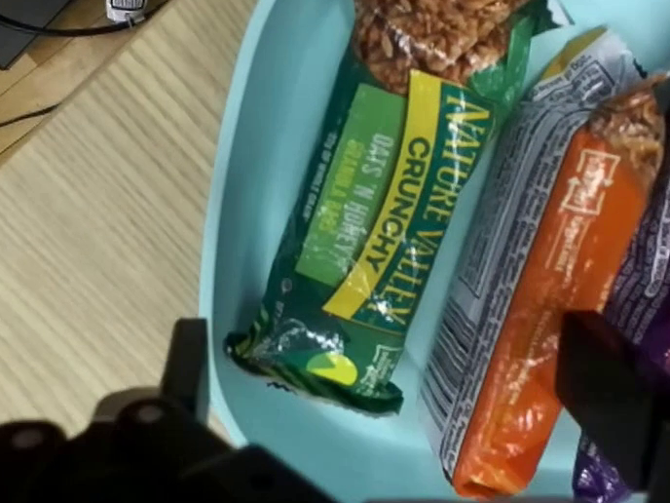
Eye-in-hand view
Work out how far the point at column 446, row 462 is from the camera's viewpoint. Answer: 7.6 inches
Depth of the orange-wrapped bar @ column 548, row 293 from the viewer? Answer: 6.9 inches
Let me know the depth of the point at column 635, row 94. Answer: 6.6 inches
